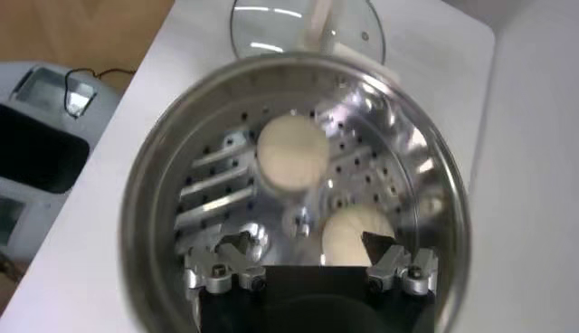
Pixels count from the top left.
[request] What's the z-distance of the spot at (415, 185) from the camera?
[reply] Around 324 millimetres.
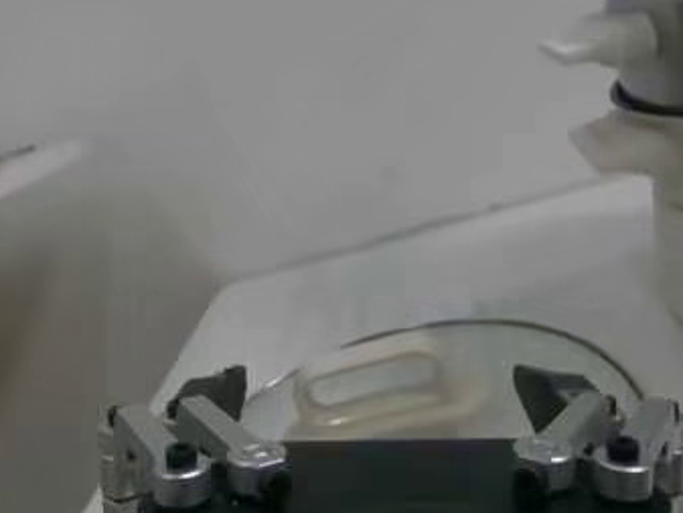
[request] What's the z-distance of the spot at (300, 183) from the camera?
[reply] Around 723 millimetres.
